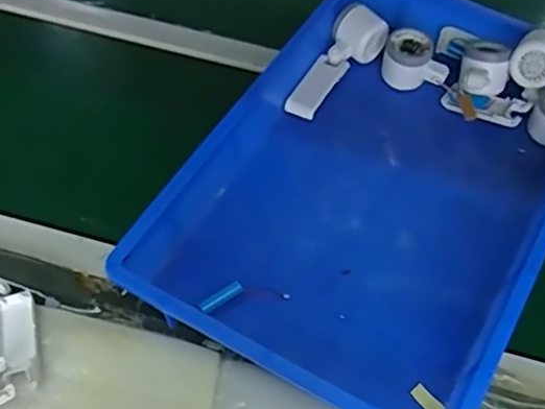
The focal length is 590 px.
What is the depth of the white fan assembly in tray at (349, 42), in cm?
73.9
